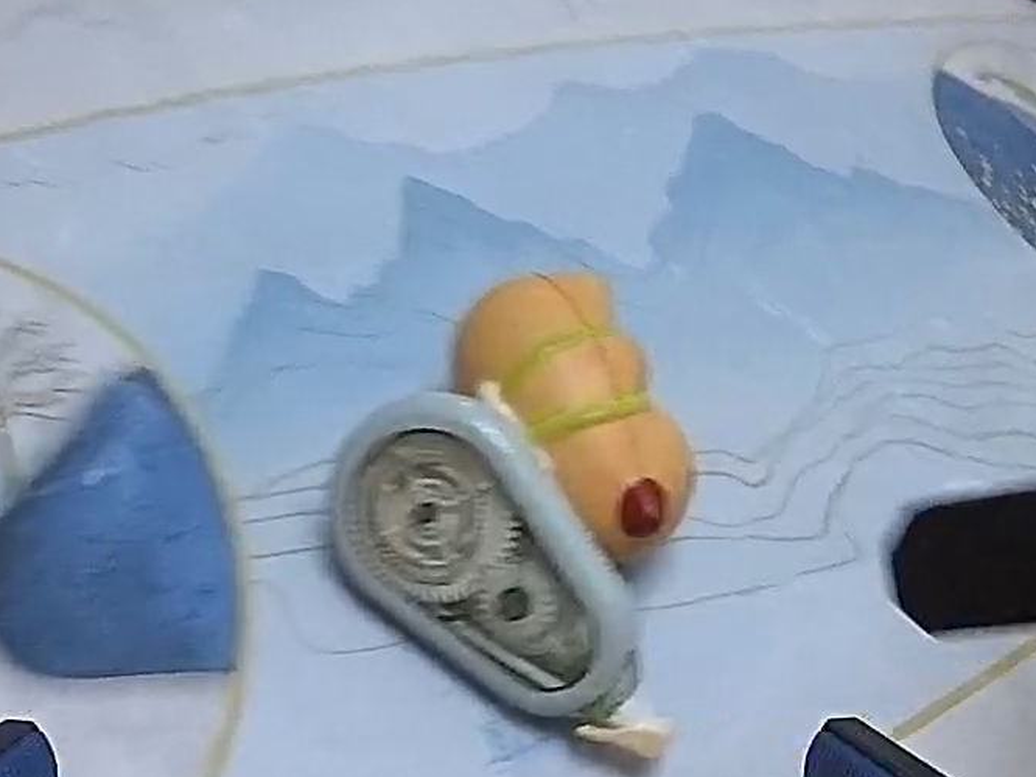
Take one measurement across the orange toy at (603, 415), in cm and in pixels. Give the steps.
Actual size ~ 7.3 cm
Opposite edges: (488, 288), (688, 508)
Size in pixels = sqrt((688 - 488)**2 + (508 - 288)**2) = 297 px
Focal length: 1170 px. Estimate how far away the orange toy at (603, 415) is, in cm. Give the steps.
Depth = focal length * actual size / size in pixels = 1170 * 7.3 / 297 = 28.8 cm
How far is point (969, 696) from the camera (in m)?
0.289
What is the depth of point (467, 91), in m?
0.418
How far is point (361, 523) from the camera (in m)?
0.268
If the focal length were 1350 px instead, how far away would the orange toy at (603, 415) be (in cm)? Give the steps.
Depth = focal length * actual size / size in pixels = 1350 * 7.3 / 297 = 33.2 cm
